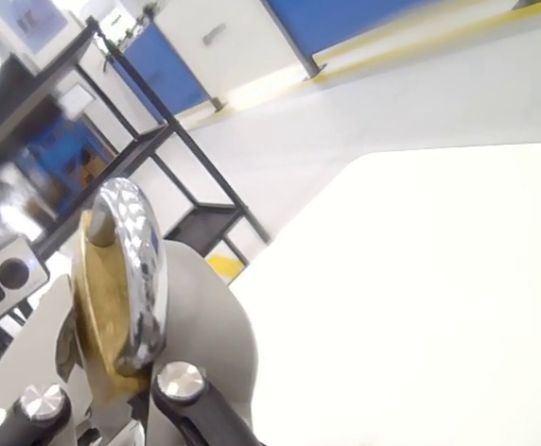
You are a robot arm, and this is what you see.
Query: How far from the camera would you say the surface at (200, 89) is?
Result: 4.48 m
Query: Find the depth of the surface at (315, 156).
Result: 2.54 m
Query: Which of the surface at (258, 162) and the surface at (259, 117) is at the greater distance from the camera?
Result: the surface at (259, 117)
